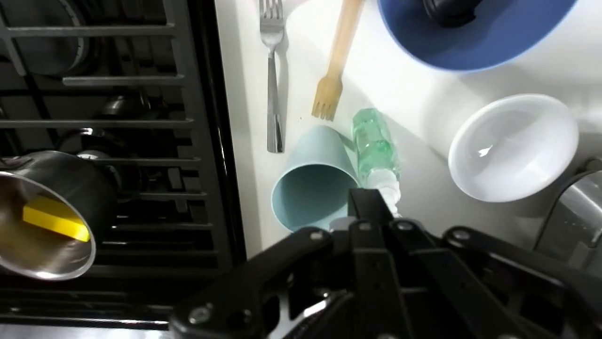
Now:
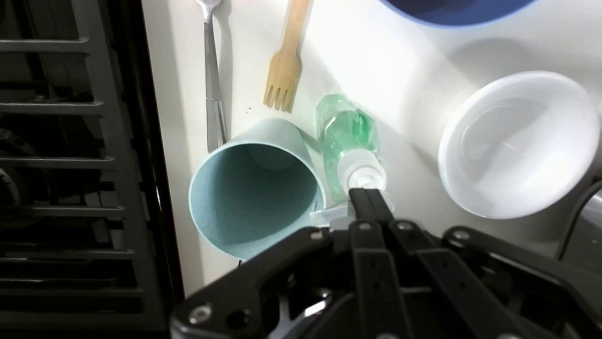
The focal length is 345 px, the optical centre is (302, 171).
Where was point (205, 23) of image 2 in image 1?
[268, 58]
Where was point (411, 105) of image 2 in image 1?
[428, 115]
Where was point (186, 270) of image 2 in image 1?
[248, 237]
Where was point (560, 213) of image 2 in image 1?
[548, 196]
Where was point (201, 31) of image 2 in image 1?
[266, 64]
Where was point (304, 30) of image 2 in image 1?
[344, 61]
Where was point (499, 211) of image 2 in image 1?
[495, 196]
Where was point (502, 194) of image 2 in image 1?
[499, 183]
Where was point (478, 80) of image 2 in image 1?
[484, 95]
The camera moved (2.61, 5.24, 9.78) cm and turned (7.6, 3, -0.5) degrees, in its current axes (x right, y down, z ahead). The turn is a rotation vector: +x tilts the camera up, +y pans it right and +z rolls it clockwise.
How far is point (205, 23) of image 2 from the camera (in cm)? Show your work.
Match in image 1: (268, 58)
Lens distortion: small
Corrected for the turn = (268, 58) rotated by (-7.6, -3, 0.5) degrees = (252, 106)
Disparity in y = 106 - 23 = 83 px
Pixels from centre = 106 - 171 = -65 px
Depth = (focal length * move down - pixels from centre * move ahead) / disparity = (345 * 5.24 - (-65) * 9.78) / 83 = (1807.8 - (-635.7)) / 83 = 2443.5 / 83 = 29.4 cm
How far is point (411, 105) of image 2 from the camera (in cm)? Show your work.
Match in image 1: (428, 115)
Lens distortion: small
Corrected for the turn = (428, 115) rotated by (-7.6, -3, 0.5) degrees = (407, 163)
Disparity in y = 163 - 105 = 58 px
Pixels from centre = 163 - 171 = -8 px
Depth = (focal length * move down - pixels from centre * move ahead) / disparity = (345 * 5.24 - (-8) * 9.78) / 58 = (1807.8 - (-78.24)) / 58 = 1886.04 / 58 = 32.5 cm
